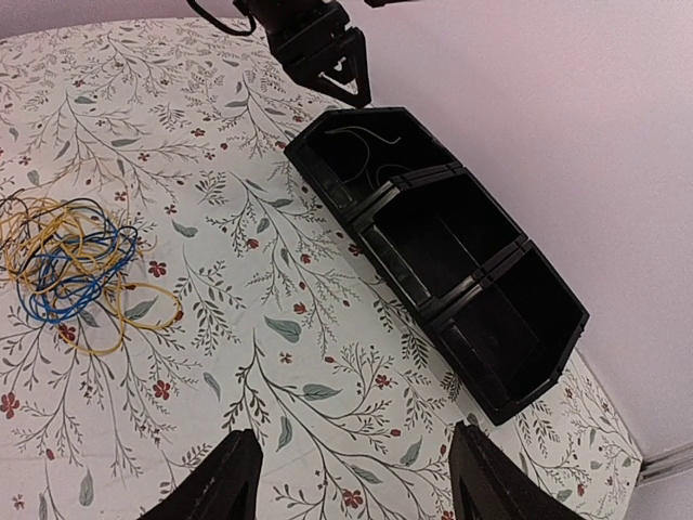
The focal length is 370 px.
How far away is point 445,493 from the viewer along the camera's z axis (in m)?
0.27

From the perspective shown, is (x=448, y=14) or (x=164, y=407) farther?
(x=448, y=14)

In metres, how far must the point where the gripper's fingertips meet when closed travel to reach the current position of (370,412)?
0.21

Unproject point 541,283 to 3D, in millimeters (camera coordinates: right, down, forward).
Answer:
(230, 30, 395)

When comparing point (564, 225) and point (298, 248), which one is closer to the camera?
point (298, 248)

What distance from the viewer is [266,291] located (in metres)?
0.32

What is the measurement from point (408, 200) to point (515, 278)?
6.66 inches

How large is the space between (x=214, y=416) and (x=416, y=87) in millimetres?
565

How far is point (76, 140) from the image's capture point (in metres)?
0.32

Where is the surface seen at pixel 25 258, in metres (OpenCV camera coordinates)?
(-0.274, 0.001, 0.231)

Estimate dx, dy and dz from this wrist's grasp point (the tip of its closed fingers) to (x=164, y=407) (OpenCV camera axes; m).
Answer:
(-0.132, 0.054, 0.132)

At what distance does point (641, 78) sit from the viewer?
1.027 feet

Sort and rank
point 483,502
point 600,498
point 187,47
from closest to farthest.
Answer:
point 483,502 < point 600,498 < point 187,47

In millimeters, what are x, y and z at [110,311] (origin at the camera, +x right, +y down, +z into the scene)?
(-186, 42, 247)

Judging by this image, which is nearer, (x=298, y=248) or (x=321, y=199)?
(x=298, y=248)

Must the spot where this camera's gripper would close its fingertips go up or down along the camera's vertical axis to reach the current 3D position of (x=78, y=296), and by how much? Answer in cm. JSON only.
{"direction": "up", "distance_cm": 2.1}

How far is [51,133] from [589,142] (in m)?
0.66

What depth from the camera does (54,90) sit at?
0.35m

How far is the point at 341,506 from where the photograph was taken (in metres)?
0.23

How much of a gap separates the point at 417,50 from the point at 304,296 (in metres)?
0.46

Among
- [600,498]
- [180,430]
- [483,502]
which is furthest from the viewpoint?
[600,498]

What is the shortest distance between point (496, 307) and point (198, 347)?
33.6cm

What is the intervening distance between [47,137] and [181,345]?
29.7 cm

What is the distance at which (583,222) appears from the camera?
0.43 m

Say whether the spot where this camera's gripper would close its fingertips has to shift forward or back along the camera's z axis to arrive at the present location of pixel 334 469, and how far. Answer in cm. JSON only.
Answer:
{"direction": "forward", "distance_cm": 15.5}

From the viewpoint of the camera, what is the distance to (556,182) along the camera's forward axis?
44.9cm

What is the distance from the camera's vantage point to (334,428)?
268mm
